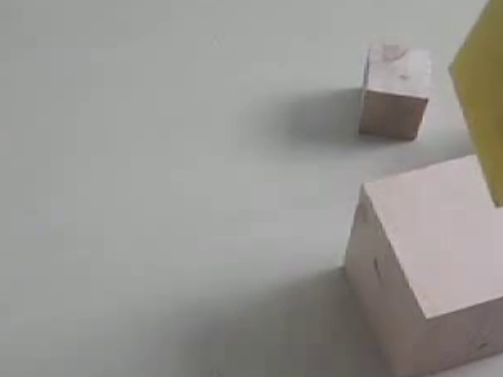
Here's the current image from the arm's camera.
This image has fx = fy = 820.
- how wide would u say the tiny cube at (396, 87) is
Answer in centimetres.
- 3.9cm
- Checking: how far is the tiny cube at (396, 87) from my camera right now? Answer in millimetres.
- 492mm
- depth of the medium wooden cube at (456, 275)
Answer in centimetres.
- 38.4cm
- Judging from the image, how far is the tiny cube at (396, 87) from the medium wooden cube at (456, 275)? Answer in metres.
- 0.159m
